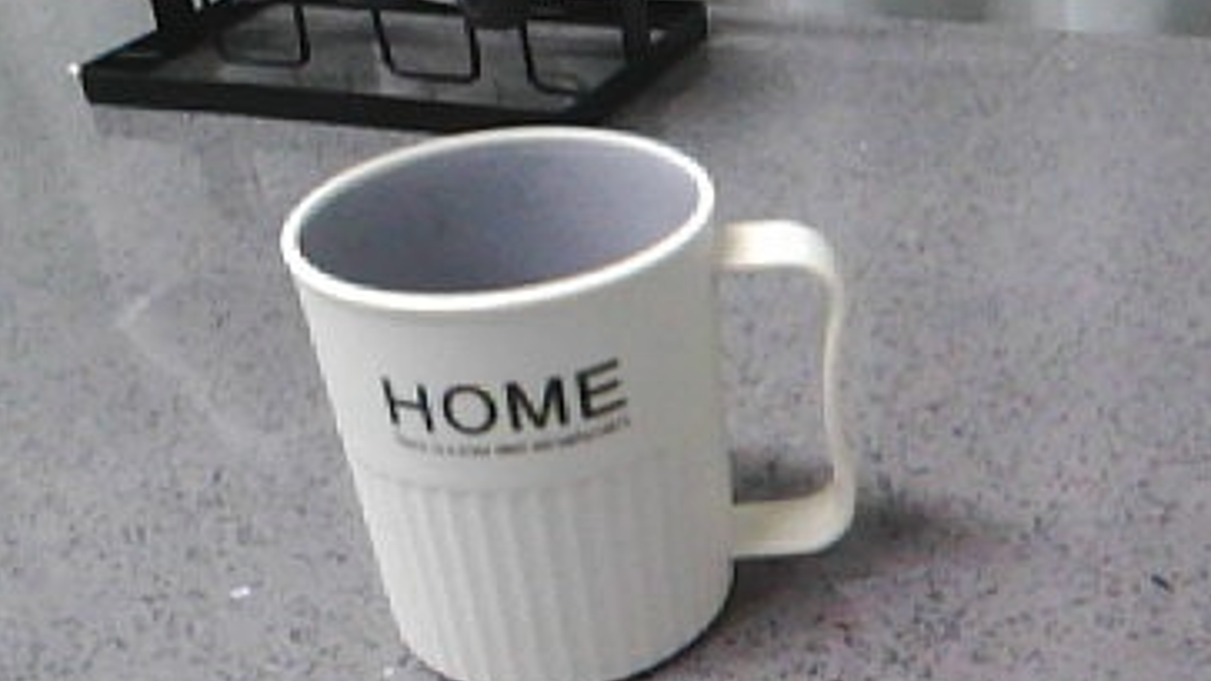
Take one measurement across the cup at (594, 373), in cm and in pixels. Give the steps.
Actual size ≈ 11.5 cm
Edge pixels: (521, 131), (677, 649)
Size in pixels = √((677 - 521)² + (649 - 131)²) = 541 px
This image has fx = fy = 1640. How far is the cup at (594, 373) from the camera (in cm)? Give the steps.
Distance = focal length · actual size / size in pixels = 1640 · 11.5 / 541 = 34.9 cm
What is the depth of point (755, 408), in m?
0.44
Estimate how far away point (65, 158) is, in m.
0.62
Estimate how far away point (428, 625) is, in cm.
34.0
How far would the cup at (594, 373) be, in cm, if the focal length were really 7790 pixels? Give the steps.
Distance = focal length · actual size / size in pixels = 7790 · 11.5 / 541 = 165.6 cm
